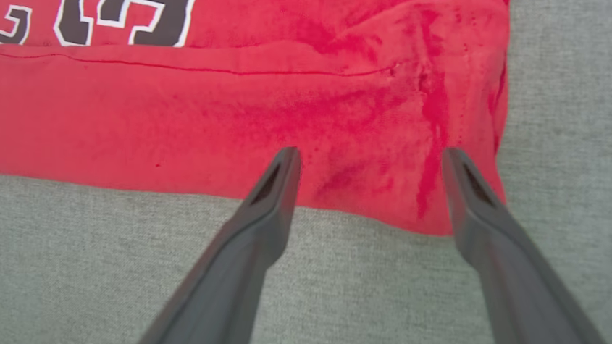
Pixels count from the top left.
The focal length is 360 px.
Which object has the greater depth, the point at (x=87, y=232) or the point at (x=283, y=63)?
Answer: point at (x=87, y=232)
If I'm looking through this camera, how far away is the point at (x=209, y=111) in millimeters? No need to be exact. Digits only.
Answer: 163
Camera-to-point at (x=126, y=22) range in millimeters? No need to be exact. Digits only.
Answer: 183
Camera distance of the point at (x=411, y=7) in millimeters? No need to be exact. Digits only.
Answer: 129
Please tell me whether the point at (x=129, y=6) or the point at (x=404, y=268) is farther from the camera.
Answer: point at (x=129, y=6)
